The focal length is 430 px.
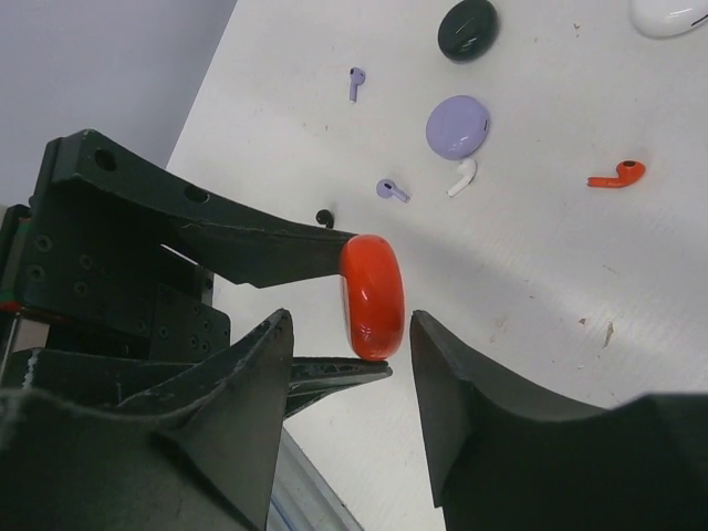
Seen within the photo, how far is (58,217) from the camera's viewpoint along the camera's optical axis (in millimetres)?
135

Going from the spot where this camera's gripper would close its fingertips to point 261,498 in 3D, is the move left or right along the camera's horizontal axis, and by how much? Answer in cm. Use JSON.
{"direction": "left", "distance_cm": 2.1}

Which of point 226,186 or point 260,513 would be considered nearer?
point 260,513

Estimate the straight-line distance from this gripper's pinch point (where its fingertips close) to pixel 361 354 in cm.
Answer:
1.8

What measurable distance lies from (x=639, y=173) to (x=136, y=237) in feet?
0.908

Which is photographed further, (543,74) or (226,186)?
(226,186)

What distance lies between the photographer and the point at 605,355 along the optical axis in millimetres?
261

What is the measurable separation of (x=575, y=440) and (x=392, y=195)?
342 millimetres

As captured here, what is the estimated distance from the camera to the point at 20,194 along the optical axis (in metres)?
0.613

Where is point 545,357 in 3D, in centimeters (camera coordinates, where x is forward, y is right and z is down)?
(28.2, 12.5, 5.9)

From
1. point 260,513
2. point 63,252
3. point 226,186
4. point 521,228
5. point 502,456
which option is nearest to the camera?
point 502,456

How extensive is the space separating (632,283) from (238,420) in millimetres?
261

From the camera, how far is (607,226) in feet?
0.891

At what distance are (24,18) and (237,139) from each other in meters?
0.297

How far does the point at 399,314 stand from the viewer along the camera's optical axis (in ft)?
0.500

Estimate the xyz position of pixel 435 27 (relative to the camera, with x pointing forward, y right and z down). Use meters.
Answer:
(0.380, 0.071, -0.215)

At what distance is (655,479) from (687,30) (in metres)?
0.326

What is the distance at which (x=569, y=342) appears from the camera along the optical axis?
10.83 inches

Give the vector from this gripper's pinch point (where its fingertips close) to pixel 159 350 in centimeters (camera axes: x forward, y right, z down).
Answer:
(1.4, -7.3, 1.3)

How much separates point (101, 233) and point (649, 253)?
0.286 m

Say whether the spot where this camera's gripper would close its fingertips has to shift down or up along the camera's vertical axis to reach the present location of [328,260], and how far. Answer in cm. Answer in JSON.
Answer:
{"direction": "up", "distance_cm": 2.1}

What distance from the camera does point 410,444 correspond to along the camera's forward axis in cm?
33.2

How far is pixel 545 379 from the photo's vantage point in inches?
11.02

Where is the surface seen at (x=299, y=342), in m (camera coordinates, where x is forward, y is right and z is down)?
(0.423, -0.055, 0.072)

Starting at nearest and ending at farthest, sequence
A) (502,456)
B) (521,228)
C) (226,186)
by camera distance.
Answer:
(502,456), (521,228), (226,186)

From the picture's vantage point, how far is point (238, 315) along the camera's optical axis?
48.9 centimetres

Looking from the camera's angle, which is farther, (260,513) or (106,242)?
(106,242)
